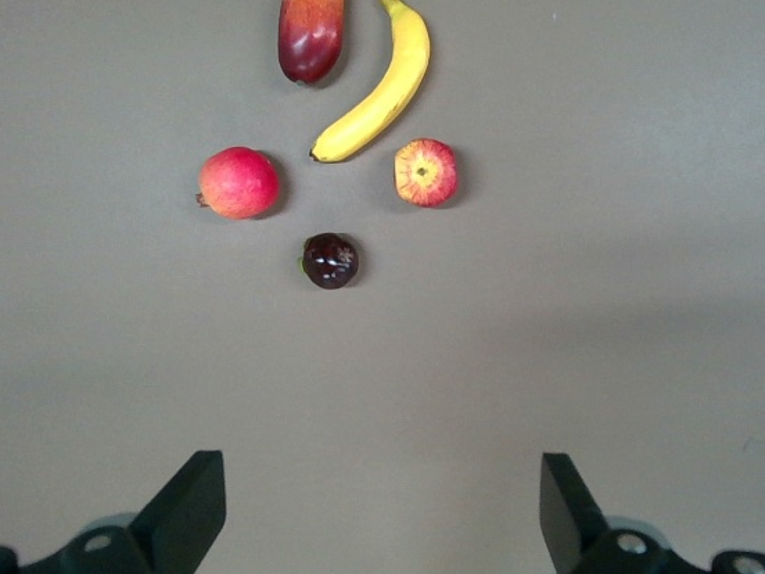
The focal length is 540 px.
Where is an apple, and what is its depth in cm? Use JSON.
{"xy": [426, 174], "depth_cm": 53.3}
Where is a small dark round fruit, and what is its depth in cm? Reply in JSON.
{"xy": [330, 261], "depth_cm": 56.6}
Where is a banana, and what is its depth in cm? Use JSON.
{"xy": [388, 99], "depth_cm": 55.0}
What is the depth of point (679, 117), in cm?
57.1
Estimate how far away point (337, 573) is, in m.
0.67
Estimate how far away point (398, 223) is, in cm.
60.5
